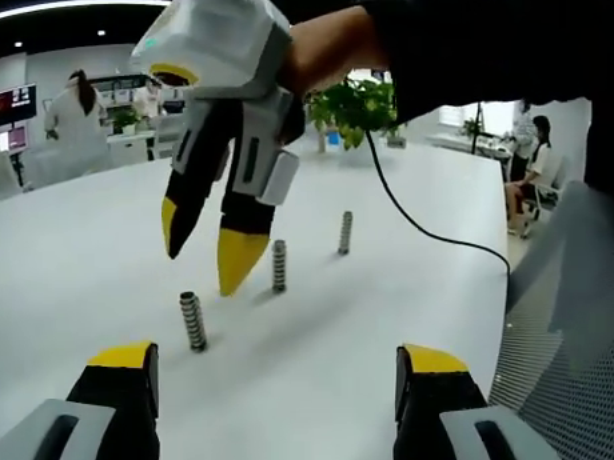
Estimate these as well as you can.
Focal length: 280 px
the white worktop at (50, 234) distance from lens:
37cm
distant one of pixel (234, 2), pixel (107, 307):
pixel (107, 307)
d(pixel (378, 232), the white worktop at (50, 234)):
61cm
